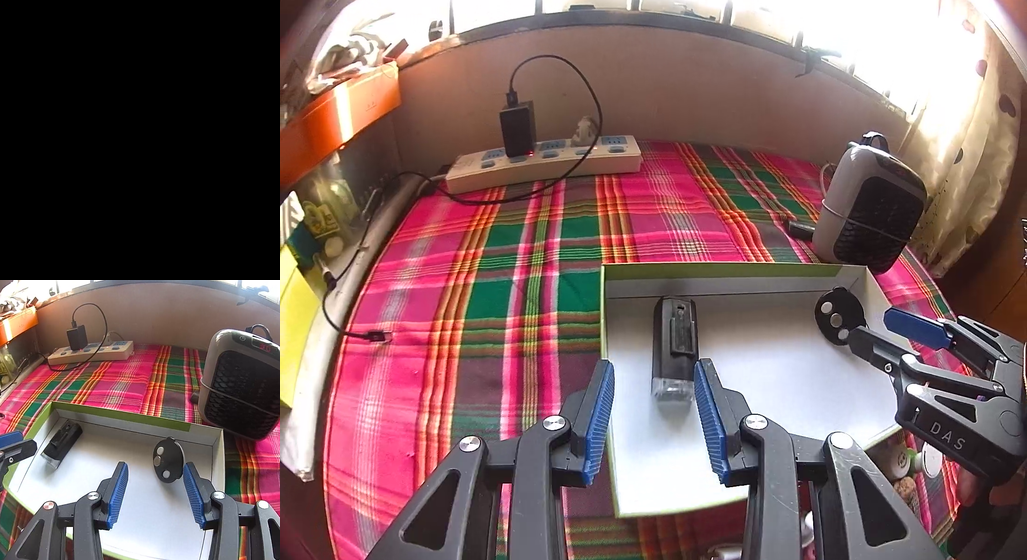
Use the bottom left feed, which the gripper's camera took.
the spot at pixel (262, 315) depth:
242 millimeters
estimated depth of the spot at pixel (200, 426):
162 millimeters
closest to lens, the spot at pixel (99, 314) or the round black disc at (168, 463):
the round black disc at (168, 463)
